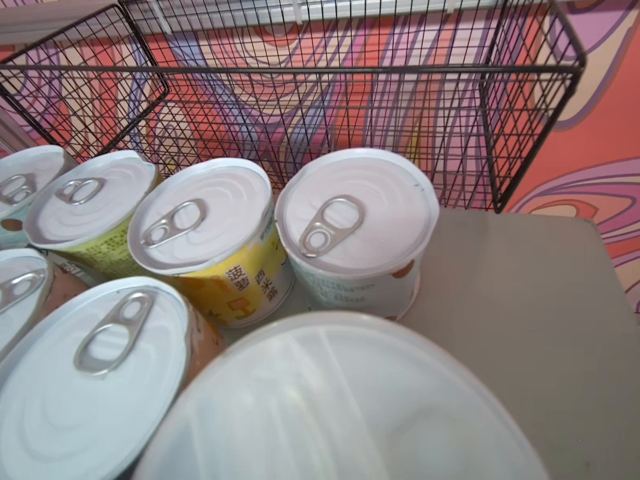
Of the two, the plain cap located at 343,399 and the yellow-label can located at 223,249, the farther is the yellow-label can.
The camera is separated from the white-label can located at 355,232 by 4.6 inches.
The distance of the plain cap located at 343,399 from the yellow-label can located at 223,249 is about 3.2 inches.
Seen from the camera, the surface at 322,377 lies at a depth of 3.0 inches.
In camera coordinates, the surface at 293,444 has a depth of 2.7 inches.
The range from the camera to the surface at 605,321 is 5.4 inches.
Measured point to point, the white-label can located at 355,232 and the surface at 605,321 are 5.5 inches apart.
